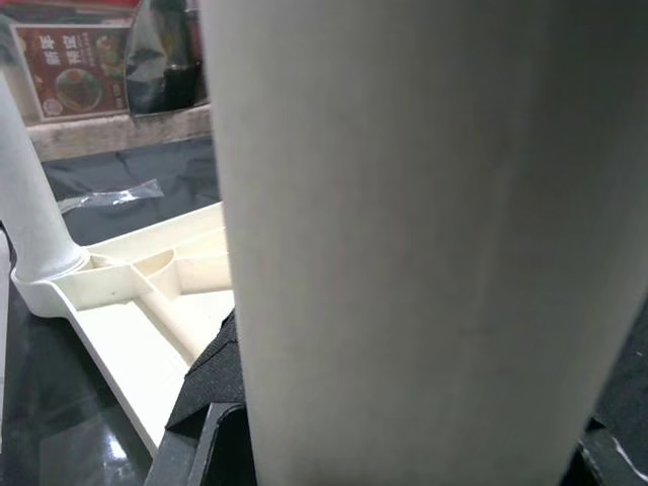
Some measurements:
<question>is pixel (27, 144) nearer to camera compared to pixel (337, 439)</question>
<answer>no</answer>
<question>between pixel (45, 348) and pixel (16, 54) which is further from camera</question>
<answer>pixel (16, 54)</answer>
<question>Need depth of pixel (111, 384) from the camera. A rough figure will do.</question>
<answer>24 cm</answer>
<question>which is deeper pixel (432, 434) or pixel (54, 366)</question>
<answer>pixel (54, 366)</answer>
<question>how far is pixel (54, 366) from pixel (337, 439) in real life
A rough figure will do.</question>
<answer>28 cm</answer>
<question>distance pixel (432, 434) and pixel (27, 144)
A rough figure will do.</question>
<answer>31 cm</answer>
